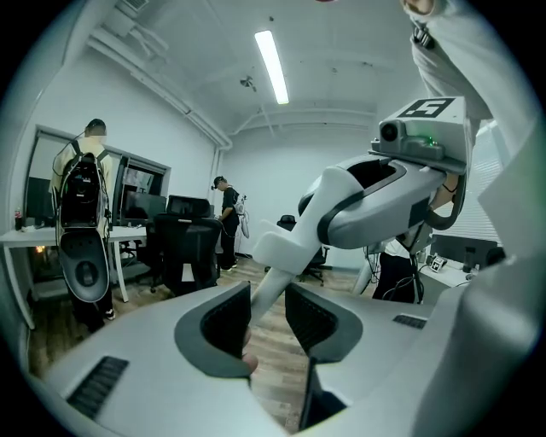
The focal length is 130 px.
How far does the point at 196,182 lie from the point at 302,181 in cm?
233.9

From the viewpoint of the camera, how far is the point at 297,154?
2.80 metres

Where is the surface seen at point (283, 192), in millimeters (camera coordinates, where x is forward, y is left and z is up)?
(2880, -287, 618)

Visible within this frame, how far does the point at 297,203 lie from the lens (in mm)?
2805

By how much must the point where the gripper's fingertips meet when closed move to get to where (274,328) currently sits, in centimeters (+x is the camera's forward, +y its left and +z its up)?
(91.4, -2.4, -99.3)

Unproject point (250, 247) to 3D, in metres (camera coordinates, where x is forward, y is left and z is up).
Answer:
(3.099, 0.506, -0.698)

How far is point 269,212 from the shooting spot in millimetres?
2965

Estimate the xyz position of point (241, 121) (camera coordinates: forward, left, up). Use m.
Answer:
(2.883, 0.793, 2.598)

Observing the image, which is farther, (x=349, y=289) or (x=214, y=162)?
(x=214, y=162)

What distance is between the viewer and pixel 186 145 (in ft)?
6.89

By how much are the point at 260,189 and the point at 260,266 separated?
1.75 m

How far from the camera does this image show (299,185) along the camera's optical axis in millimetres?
2788

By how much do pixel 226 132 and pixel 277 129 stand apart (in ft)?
4.40

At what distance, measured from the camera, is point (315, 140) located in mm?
2700

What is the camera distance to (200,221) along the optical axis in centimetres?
87.4

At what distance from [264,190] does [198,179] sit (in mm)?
1514

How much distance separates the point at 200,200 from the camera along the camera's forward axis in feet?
2.77

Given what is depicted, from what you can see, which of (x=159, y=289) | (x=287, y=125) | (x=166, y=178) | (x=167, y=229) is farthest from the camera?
(x=287, y=125)

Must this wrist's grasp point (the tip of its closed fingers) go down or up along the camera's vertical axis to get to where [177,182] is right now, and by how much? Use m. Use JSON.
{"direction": "up", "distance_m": 0.758}

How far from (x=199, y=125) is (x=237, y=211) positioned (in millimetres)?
1962

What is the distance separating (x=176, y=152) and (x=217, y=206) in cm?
162.3

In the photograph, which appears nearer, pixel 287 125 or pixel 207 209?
pixel 207 209

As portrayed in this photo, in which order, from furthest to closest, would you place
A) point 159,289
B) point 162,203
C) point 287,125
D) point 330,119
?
point 287,125 > point 330,119 > point 162,203 > point 159,289

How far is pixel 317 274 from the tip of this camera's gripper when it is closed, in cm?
260.5

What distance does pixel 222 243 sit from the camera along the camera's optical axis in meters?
2.21

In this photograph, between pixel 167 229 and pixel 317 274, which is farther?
pixel 317 274

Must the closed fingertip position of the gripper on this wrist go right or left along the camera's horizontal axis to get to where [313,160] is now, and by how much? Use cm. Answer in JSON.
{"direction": "right", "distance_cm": 96.1}
